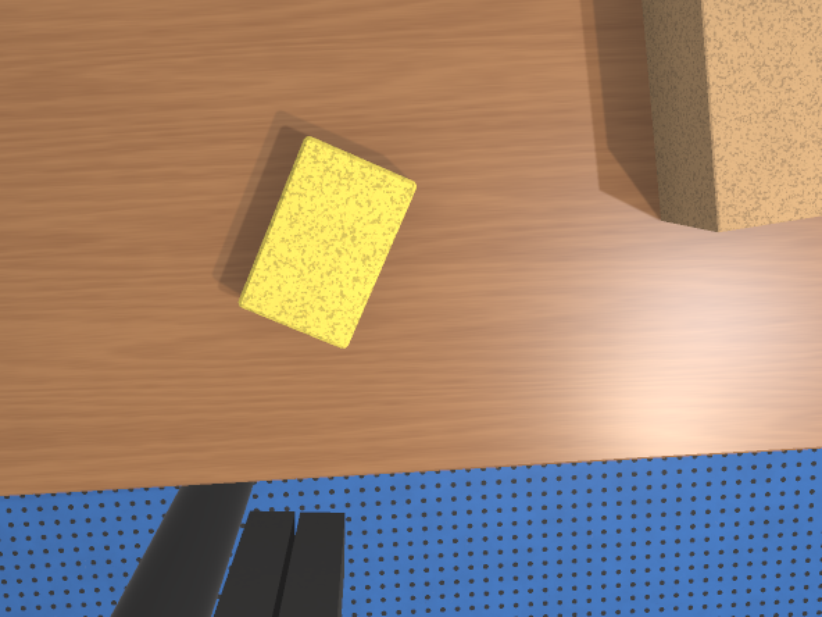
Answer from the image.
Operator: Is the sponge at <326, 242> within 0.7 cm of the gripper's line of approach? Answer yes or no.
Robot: No.
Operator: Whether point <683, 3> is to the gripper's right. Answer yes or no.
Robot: Yes.
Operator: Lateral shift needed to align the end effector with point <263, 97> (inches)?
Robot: Left 2.0 in.
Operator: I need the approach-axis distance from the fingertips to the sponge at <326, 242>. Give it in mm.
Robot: ~286 mm.
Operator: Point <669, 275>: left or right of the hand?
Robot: Right.
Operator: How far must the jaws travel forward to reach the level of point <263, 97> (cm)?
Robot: ~31.1 cm.
